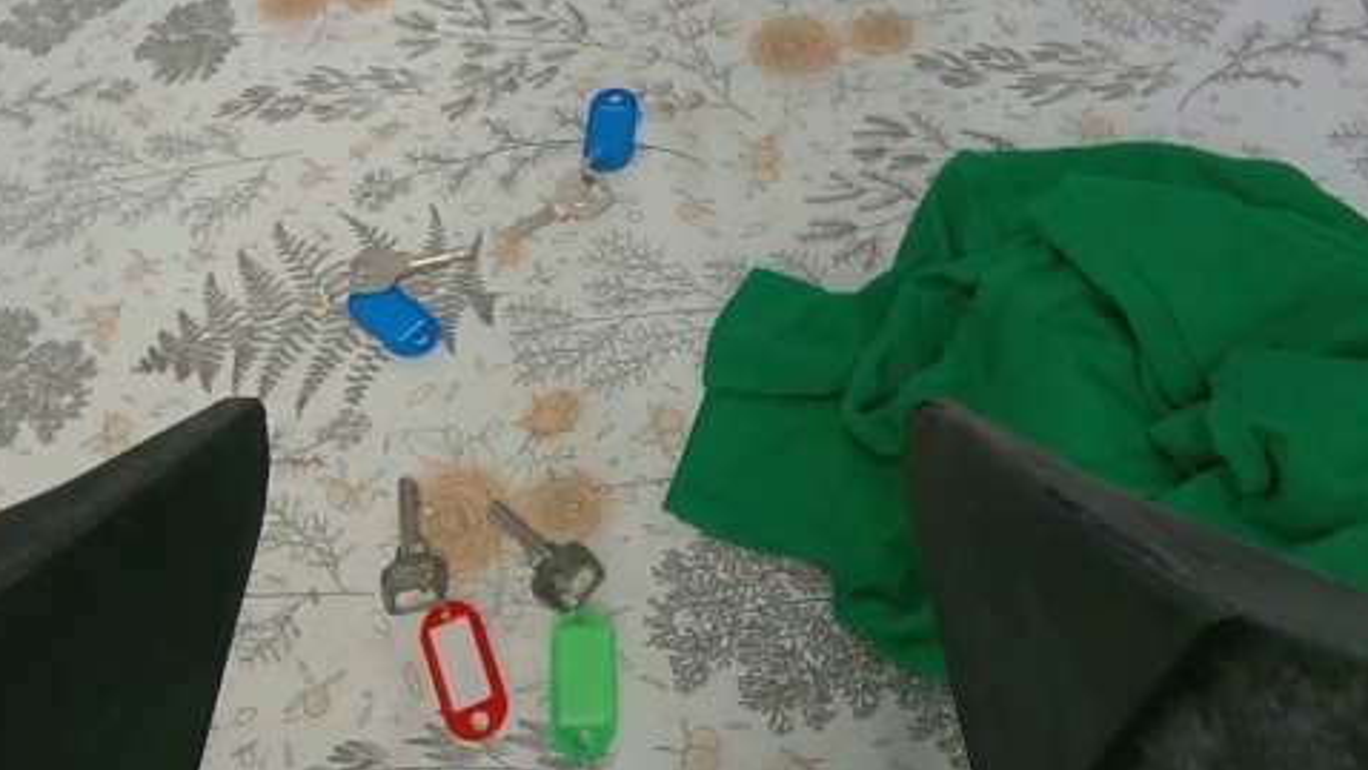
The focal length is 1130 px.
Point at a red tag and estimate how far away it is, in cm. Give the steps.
Location: (467, 679)
Edge pixels: (445, 606), (484, 737)
Apparent size = √((484 - 445)² + (737 - 606)²) = 137 px
Actual size ≈ 4.6 cm
Depth = focal length · actual size / apparent size = 1130 · 4.6 / 137 = 37.9 cm
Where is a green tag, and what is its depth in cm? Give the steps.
Location: (582, 631)
Edge pixels: (583, 611), (583, 759)
Apparent size = 759 - 611 = 148 px
Actual size ≈ 4.8 cm
Depth = focal length · actual size / apparent size = 1130 · 4.8 / 148 = 36.6 cm
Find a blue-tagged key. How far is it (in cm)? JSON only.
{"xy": [613, 121], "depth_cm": 49.8}
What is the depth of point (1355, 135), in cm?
44.3
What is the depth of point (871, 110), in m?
0.487
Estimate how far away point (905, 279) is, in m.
0.413
